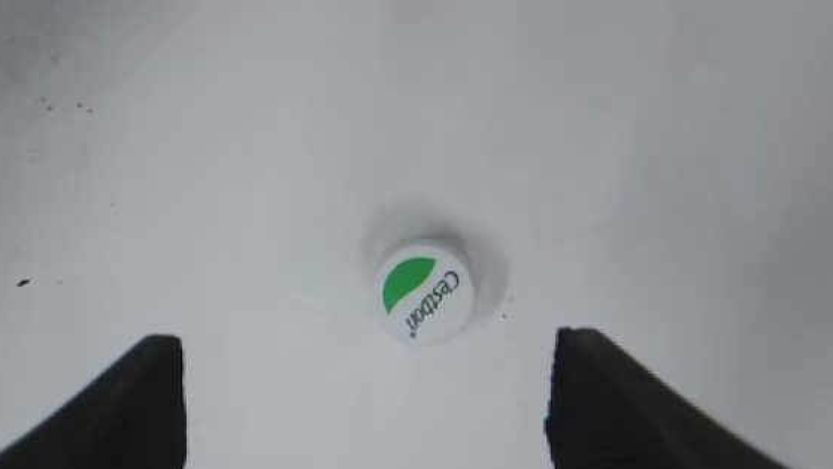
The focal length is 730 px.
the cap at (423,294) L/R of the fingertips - right
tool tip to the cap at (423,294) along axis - 80 mm
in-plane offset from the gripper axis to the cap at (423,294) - right 17 mm, down 27 mm
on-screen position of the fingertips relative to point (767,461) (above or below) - above
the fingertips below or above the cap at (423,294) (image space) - below
